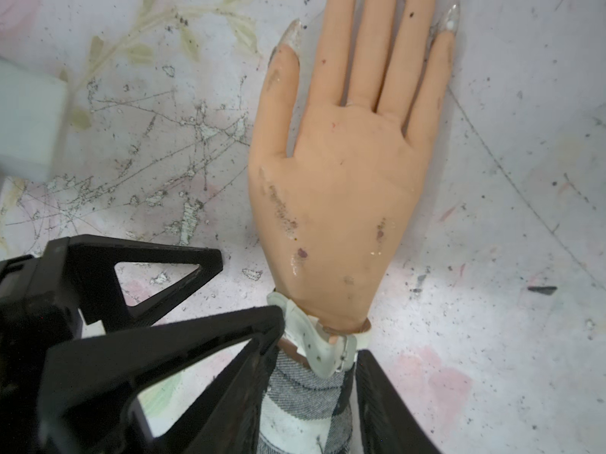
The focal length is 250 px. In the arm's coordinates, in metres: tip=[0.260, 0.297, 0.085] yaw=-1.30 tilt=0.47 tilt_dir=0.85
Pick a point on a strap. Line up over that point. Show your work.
Strap: at (331, 358)
Going straight down, the gripper lands at: (319, 339)
Gap right in the picture ≈ 0.006 m
Gap up in the picture ≈ -0.006 m
Picture right, in the arm's axes = (cos(yaw), sin(yaw)) = (cos(-1.30), sin(-1.30)) = (0.267, -0.964)
Picture up, in the arm's axes = (-sin(yaw), cos(yaw)) = (0.964, 0.267)
Move = gap right · picture right + gap up · picture up = 0.006 · (0.267, -0.964) + (-0.006) · (0.964, 0.267) = (-0.004, -0.007) m
Goal = tip + move = (0.260, 0.297) + (-0.004, -0.007) = (0.256, 0.290) m
Distance to move = √((-0.004)² + (-0.007)²) = 0.008 m
Lined up before moving (within 0.02 m)? 0.008 < 0.02, so yes
